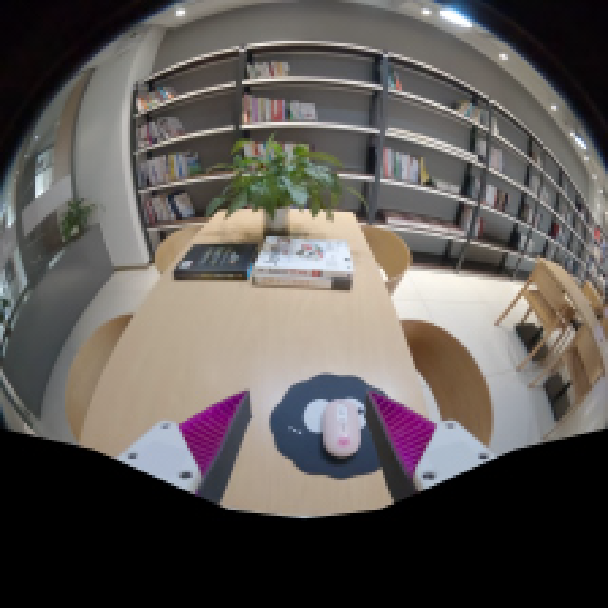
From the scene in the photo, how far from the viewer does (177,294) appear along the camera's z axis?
0.602 m

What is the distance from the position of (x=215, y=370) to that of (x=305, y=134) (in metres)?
2.028

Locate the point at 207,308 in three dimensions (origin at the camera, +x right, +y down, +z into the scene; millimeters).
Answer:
(-245, 12, 567)

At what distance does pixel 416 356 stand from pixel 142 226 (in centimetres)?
253.6

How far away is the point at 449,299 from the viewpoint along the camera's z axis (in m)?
1.881

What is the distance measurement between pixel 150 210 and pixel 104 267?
0.893 meters

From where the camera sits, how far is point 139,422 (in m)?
0.317

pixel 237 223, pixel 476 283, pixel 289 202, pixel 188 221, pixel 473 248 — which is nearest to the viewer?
pixel 289 202

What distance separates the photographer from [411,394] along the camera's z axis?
0.399 m

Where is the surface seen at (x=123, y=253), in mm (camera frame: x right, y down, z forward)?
(-2008, -549, 2010)

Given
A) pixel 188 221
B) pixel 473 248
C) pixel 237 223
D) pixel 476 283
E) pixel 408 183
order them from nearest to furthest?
pixel 237 223 → pixel 408 183 → pixel 188 221 → pixel 476 283 → pixel 473 248

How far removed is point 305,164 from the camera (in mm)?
686

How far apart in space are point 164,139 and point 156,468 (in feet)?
7.871

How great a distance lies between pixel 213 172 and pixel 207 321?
1.892 meters

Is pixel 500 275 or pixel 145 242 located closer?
pixel 145 242

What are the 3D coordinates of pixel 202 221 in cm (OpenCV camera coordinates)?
(-94.1, -75.5, 195.1)

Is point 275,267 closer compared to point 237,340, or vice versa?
point 237,340

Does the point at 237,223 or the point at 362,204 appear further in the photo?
the point at 362,204

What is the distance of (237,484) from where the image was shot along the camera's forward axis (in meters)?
0.268

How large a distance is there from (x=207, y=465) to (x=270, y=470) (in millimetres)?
291

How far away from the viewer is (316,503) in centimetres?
25.1

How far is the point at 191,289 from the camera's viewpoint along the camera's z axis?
0.624 m

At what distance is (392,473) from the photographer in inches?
3.14
